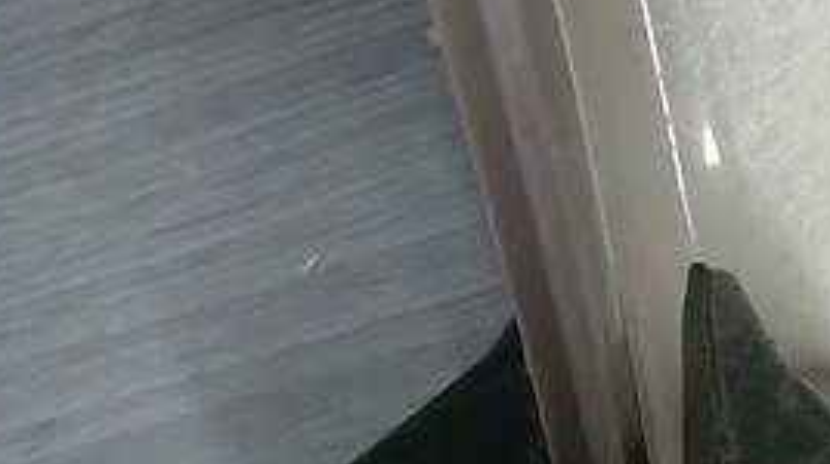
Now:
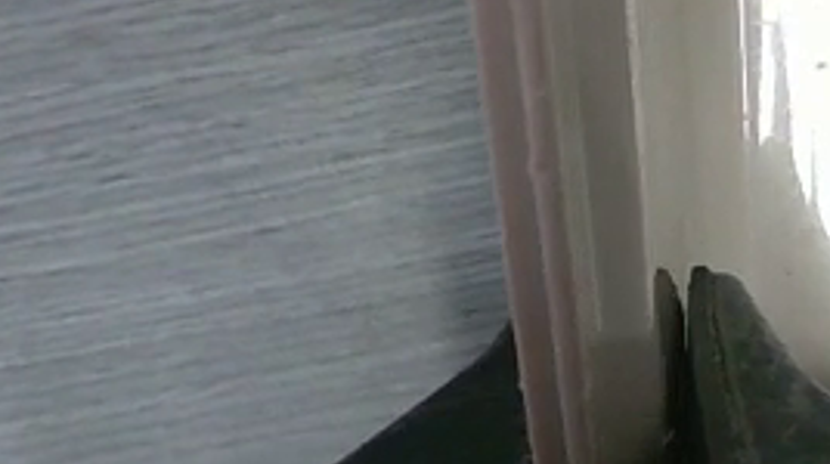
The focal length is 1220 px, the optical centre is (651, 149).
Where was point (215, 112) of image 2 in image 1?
out of view
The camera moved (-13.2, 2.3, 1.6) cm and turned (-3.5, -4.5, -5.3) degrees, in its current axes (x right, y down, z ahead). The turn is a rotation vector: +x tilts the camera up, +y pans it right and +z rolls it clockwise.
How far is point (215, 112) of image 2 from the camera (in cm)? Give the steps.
Match in image 1: out of view, so can't triangulate
Depth by eye ≈ 18.2 cm
